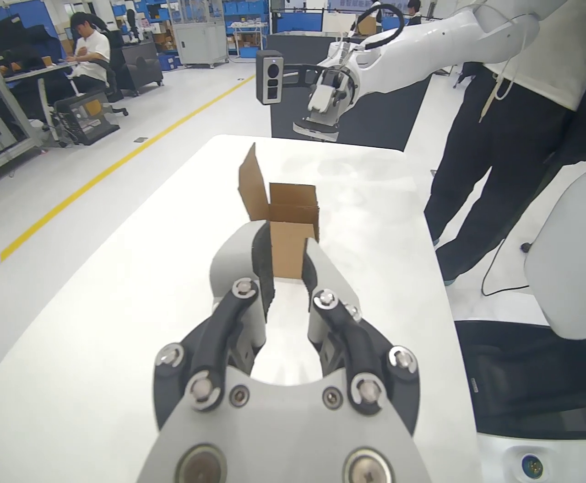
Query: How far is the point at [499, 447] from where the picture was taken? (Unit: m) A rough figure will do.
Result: 0.42 metres
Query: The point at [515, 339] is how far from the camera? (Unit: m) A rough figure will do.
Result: 0.59 metres
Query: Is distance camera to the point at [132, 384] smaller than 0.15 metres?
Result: no
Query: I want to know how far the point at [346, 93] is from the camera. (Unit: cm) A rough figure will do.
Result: 29 centimetres
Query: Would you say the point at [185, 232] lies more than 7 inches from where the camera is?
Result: yes
